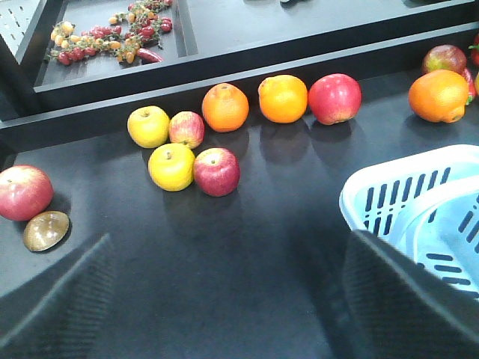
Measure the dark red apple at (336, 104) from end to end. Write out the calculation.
Real size ≈ 8.4 cm
Edges: (329, 75), (340, 121)
Size in the image = √((340 - 329)² + (121 - 75)²) = 47 px
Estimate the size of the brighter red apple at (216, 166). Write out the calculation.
Real size ≈ 7.8 cm
Edges: (216, 148), (216, 196)
Size in the image = 196 - 148 = 48 px
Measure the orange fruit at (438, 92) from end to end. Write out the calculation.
Real size ≈ 8.8 cm
Edges: (438, 69), (438, 121)
Size in the image = 121 - 69 = 52 px
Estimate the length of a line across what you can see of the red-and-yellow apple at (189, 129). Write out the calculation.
Real size ≈ 6.5 cm
Edges: (169, 124), (203, 133)
Size in the image = √((203 - 169)² + (133 - 124)²) = 35 px
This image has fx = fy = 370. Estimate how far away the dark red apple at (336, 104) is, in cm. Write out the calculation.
Depth = focal length × real size / size in the image = 370 × 8.4 / 47 = 66.1 cm
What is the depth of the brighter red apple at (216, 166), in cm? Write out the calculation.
Depth = focal length × real size / size in the image = 370 × 7.8 / 48 = 60.1 cm
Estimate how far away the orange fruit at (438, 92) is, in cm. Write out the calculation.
Depth = focal length × real size / size in the image = 370 × 8.8 / 52 = 62.6 cm
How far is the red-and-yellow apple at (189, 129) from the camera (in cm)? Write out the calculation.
Depth = focal length × real size / size in the image = 370 × 6.5 / 35 = 68.7 cm
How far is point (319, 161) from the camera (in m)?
0.650
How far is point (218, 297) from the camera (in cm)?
50.2
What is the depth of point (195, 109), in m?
0.775
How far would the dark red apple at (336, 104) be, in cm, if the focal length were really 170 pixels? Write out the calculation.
Depth = focal length × real size / size in the image = 170 × 8.4 / 47 = 30.4 cm
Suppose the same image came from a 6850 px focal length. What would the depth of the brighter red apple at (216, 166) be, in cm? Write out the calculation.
Depth = focal length × real size / size in the image = 6850 × 7.8 / 48 = 1113.1 cm
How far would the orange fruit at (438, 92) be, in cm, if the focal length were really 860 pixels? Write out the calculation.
Depth = focal length × real size / size in the image = 860 × 8.8 / 52 = 145.5 cm
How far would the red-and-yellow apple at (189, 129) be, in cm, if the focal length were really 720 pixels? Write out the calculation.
Depth = focal length × real size / size in the image = 720 × 6.5 / 35 = 133.7 cm
